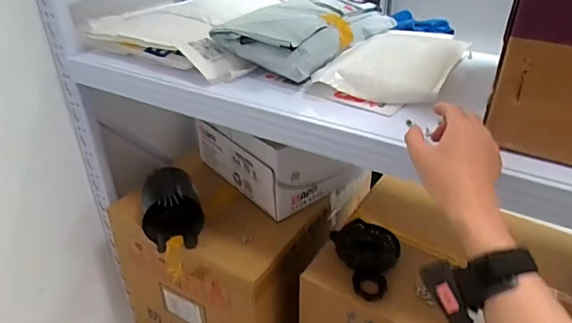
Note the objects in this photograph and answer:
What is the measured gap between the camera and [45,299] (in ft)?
3.454

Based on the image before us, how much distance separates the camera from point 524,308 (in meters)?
0.383

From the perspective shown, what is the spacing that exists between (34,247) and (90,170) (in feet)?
0.687

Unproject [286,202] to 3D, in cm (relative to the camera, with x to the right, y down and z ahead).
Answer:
(0.0, 8.6, 93.9)

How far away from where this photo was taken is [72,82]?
2.958 ft

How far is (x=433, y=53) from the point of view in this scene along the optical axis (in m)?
0.765

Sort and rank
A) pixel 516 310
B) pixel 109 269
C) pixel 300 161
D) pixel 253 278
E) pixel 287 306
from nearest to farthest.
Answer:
pixel 516 310, pixel 253 278, pixel 300 161, pixel 287 306, pixel 109 269

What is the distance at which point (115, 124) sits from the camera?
1.104 metres

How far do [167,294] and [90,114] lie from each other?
1.428ft

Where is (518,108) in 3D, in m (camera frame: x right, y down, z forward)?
(0.270, -0.061, 0.524)

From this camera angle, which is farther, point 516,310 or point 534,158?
point 534,158

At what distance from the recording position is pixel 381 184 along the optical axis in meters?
1.007

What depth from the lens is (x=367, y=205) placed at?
1.014 metres

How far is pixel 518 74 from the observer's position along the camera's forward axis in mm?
507

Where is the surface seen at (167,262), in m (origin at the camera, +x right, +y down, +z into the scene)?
(-0.249, 0.213, 0.940)

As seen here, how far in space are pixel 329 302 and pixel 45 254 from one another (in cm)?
67.1

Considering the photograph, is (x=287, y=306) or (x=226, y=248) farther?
(x=287, y=306)

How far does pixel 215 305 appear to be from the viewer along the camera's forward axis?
36.46 inches

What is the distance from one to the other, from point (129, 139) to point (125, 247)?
0.945ft

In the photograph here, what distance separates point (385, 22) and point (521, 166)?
0.493 meters

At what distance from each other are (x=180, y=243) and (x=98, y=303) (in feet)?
1.476

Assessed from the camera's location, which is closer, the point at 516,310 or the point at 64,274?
the point at 516,310

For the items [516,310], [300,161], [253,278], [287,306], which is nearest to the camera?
[516,310]
